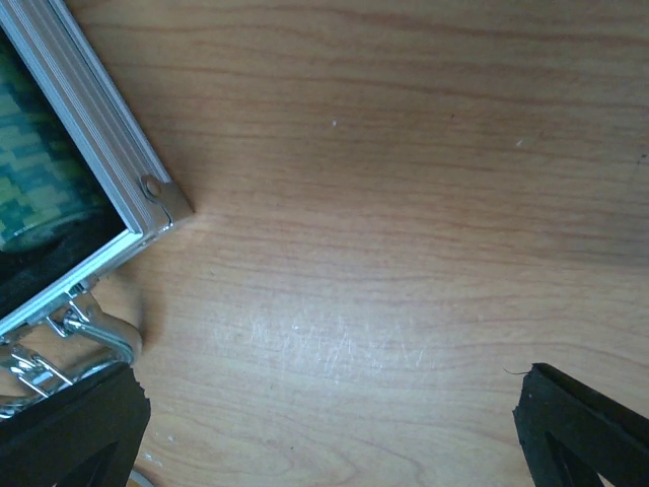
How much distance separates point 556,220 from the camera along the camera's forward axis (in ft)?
0.406

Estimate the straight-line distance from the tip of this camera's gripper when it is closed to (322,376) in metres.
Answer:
0.067

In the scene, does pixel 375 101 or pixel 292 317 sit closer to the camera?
pixel 375 101

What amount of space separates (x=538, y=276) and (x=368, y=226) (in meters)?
0.058

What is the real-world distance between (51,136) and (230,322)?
9.1cm

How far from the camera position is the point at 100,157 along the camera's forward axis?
0.123 metres

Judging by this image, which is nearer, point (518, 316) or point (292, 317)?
point (518, 316)

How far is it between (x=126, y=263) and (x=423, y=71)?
5.48 inches

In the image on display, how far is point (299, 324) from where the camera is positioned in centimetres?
15.6

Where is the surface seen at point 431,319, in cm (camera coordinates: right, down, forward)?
(3.8, 2.7, 14.2)

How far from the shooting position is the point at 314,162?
138 millimetres

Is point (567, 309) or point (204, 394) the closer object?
point (567, 309)

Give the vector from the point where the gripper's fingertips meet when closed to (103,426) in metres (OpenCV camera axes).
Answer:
(-0.045, 0.003, -0.017)

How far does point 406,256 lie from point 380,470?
0.093 metres

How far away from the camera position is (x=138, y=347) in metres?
0.167

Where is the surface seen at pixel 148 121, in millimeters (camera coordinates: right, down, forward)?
(-67, -46, 150)

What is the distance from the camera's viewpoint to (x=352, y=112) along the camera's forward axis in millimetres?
131

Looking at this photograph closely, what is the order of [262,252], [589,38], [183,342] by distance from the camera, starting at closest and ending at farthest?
1. [589,38]
2. [262,252]
3. [183,342]

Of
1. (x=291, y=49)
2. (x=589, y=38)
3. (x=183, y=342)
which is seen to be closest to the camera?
(x=589, y=38)

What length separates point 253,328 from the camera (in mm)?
162

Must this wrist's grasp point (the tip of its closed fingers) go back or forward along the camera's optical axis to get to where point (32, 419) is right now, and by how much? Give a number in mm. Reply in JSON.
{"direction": "back", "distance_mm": 32}

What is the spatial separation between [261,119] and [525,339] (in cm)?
11.9

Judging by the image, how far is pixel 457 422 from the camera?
15.0 cm

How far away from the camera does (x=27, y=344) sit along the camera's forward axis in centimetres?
19.6

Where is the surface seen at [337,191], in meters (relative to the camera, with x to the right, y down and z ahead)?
(0.004, -0.018, 0.139)

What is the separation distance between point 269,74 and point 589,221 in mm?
114

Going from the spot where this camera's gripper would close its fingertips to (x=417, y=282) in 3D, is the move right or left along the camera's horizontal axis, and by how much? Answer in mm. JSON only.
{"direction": "right", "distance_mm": 31}
